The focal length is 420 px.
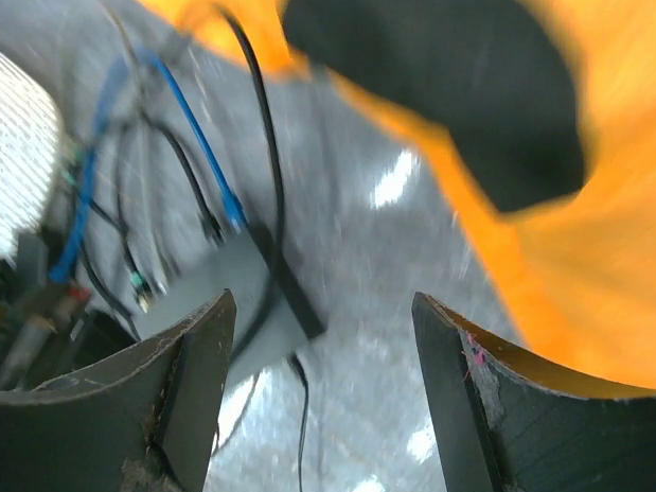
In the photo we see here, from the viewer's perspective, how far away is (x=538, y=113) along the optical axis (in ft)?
0.430

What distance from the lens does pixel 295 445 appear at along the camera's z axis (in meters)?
0.328

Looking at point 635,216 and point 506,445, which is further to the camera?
point 635,216

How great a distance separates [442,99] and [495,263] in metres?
0.126

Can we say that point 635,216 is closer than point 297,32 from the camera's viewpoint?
Yes

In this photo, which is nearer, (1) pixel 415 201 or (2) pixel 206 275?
(1) pixel 415 201

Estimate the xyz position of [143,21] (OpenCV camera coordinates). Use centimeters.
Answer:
(-16.6, -20.1, 36.9)

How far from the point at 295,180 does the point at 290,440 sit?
0.205 meters

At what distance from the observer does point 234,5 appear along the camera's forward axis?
314 mm

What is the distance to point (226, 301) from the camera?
0.136m

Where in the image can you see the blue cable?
(193, 123)

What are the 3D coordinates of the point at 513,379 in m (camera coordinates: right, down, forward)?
(0.034, 0.024, 0.075)

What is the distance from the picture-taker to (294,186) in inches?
12.18

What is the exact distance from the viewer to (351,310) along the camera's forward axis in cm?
29.6

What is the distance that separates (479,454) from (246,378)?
25.2cm

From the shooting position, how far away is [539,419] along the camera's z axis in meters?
0.062

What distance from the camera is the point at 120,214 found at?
15.79 inches

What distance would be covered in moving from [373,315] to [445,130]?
0.511ft
